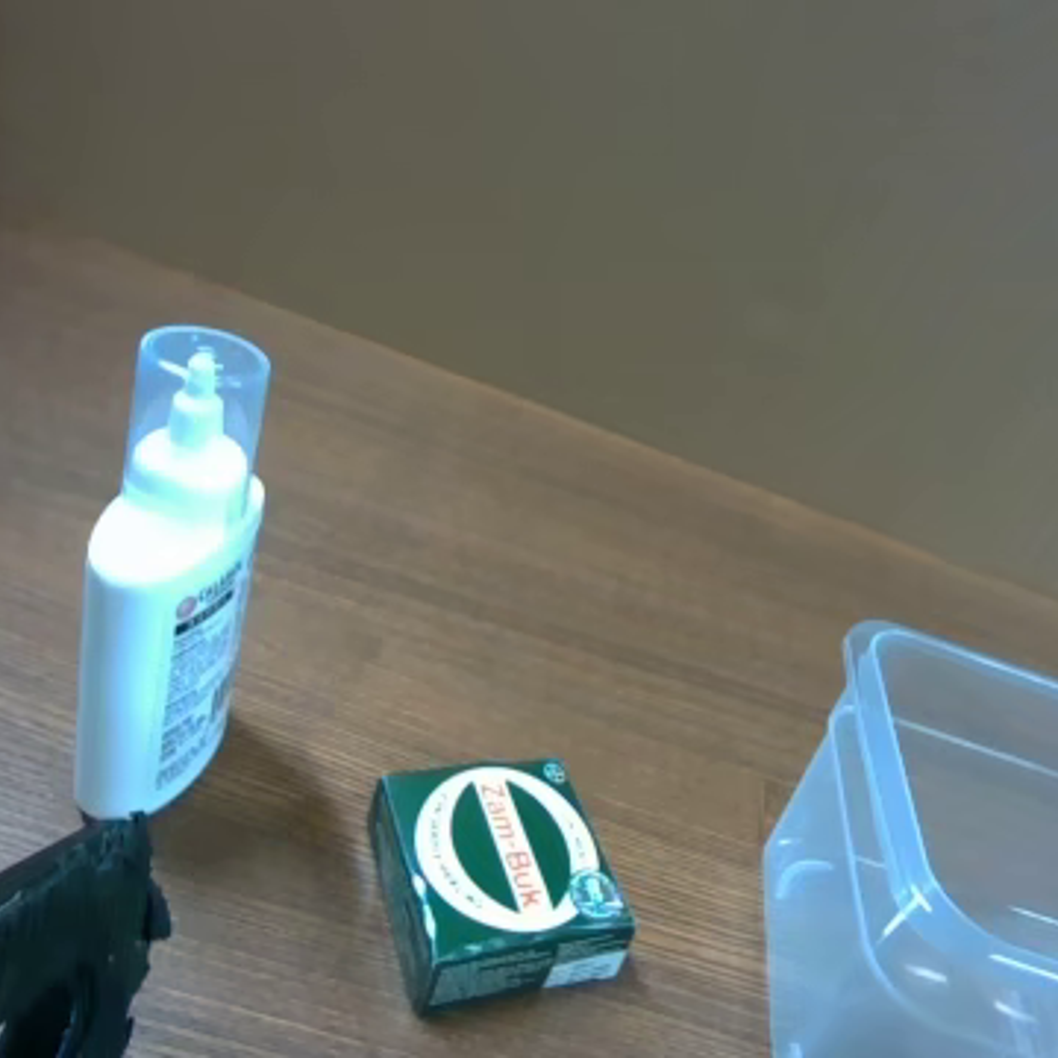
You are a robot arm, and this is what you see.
the green Zam-Buk box grasp width = 0.064 meters
distance between the white bottle at pixel column 171, row 592 and the green Zam-Buk box at pixel column 504, row 886 = 0.119 meters
depth to the white bottle = 0.230 meters
